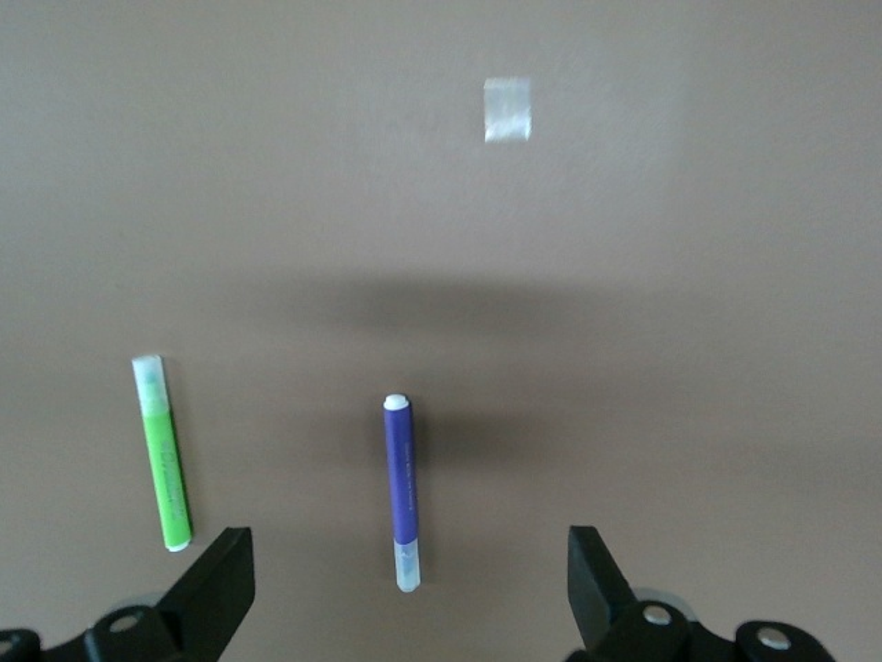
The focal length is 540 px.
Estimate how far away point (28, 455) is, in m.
0.35
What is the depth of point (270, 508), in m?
0.35
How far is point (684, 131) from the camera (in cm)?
28.2
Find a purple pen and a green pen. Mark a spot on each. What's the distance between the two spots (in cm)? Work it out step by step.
Purple pen: at (403, 490), depth: about 33.3 cm
Green pen: at (164, 453), depth: about 33.6 cm
Gap across the image: about 15.3 cm
Depth gap = 33.6 - 33.3 = 0.3 cm
Distance = sqrt(gap across the image^2 + depth gap^2) = sqrt(15.3^2 + 0.3^2) = 15.3 cm
